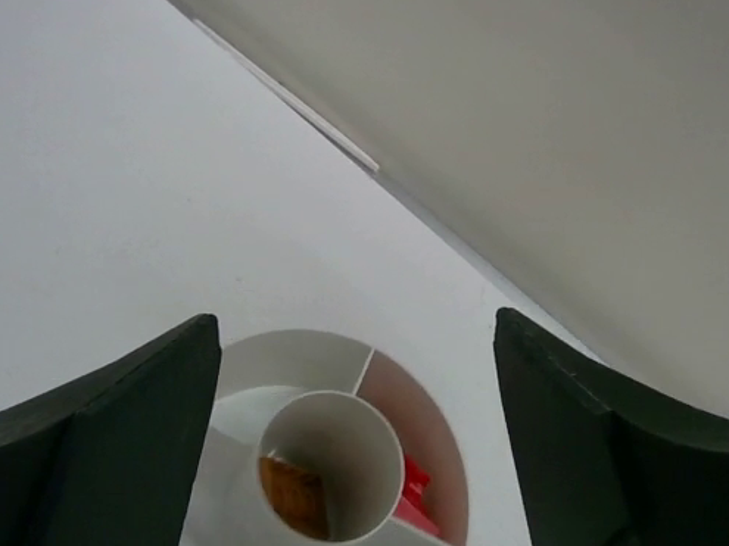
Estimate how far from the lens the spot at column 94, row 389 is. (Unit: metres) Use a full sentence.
The spot at column 94, row 389 lies at roughly 0.096 m from the camera.
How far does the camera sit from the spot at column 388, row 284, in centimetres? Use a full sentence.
The camera sees the spot at column 388, row 284 at a depth of 44.2 cm.
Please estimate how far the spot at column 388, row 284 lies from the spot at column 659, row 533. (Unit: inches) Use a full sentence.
The Euclidean distance from the spot at column 388, row 284 to the spot at column 659, row 533 measures 14.9 in.
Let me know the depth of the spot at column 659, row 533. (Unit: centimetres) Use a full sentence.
Seen from the camera, the spot at column 659, row 533 lies at a depth of 6.4 cm.
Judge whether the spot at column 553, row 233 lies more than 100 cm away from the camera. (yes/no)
no
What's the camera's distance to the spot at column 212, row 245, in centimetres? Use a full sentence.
The z-distance from the camera to the spot at column 212, row 245 is 41.2 cm.
